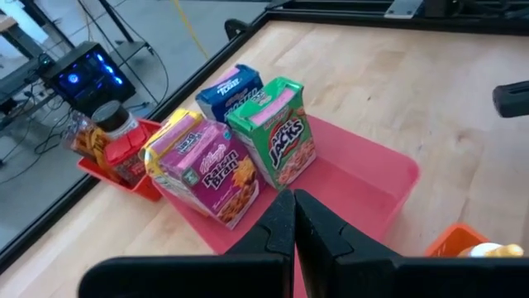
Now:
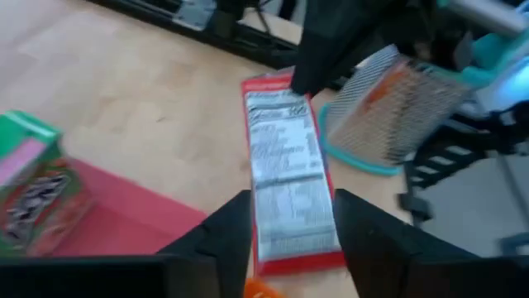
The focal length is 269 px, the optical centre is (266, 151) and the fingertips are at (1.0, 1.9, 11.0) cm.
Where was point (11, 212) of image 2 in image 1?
[274, 139]
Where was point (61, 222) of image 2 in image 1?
[296, 161]
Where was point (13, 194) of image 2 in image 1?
[276, 126]
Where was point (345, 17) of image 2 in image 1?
out of view
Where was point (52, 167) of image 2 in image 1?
[296, 114]
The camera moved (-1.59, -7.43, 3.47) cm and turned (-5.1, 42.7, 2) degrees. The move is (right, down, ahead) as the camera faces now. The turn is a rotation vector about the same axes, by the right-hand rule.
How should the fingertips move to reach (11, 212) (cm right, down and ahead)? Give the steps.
Same point in image 1: (274, 139)
Lens distortion: small
Without the rotation = (274, 139) rotated by (5.1, -42.7, -2) degrees = (30, 110)
Parallax in y = 110 - 212 = -102 px
Pixels from centre = 110 - 151 = -41 px
Depth = (focal length × move down - pixels from centre × move ahead) / parallax = (269 × (-7.43) - (-41) × 3.47) / (-102) = (-1998.67 - (-142.27)) / (-102) = -1856.4 / (-102) = 18.2 cm
Right of the camera ≈ -17.5 cm
Down from the camera ≈ 4.2 cm
Offset = (right, down, depth) - fingertips = (-17.5, 4.2, 18.2) - (1.0, 1.9, 11.0) = (-18.5, 2.3, 7.2) cm
Would the fingertips close on that exact spot? no
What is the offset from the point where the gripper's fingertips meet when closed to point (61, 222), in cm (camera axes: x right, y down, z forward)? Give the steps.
Same point in image 1: (296, 161)
Lens distortion: small
Without the rotation = (296, 161) rotated by (5.1, -42.7, -2) degrees = (68, 138)
Parallax in y = 138 - 222 = -84 px
Pixels from centre = 138 - 151 = -13 px
Depth = (focal length × move down - pixels from centre × move ahead) / parallax = (269 × (-7.43) - (-13) × 3.47) / (-84) = (-1998.67 - (-45.11)) / (-84) = -1953.56 / (-84) = 23.3 cm
Right of the camera ≈ -18.1 cm
Down from the camera ≈ 6.2 cm
Offset = (right, down, depth) - fingertips = (-18.1, 6.2, 23.3) - (1.0, 1.9, 11.0) = (-19.1, 4.3, 12.3) cm
Would the fingertips close on that exact spot? no
